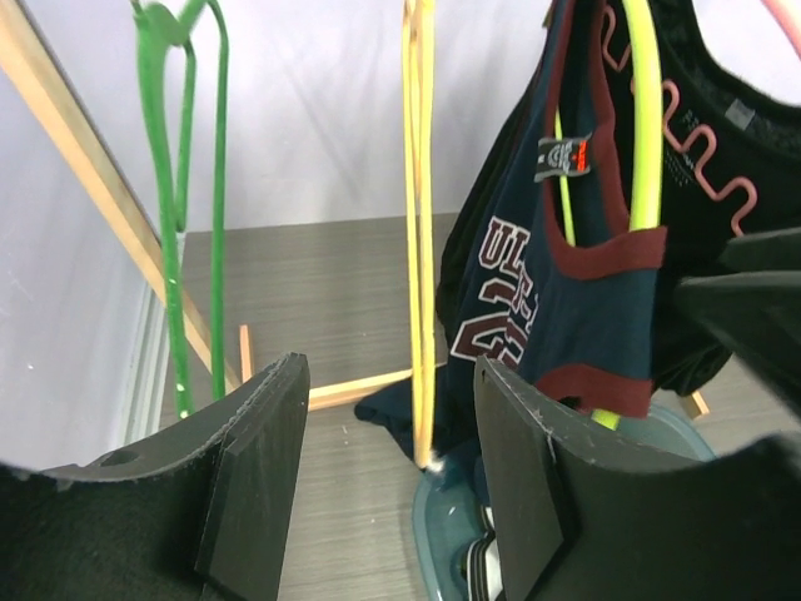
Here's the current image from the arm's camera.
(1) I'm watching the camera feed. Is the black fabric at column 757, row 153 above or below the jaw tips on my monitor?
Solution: above
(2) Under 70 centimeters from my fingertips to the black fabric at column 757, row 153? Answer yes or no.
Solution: yes
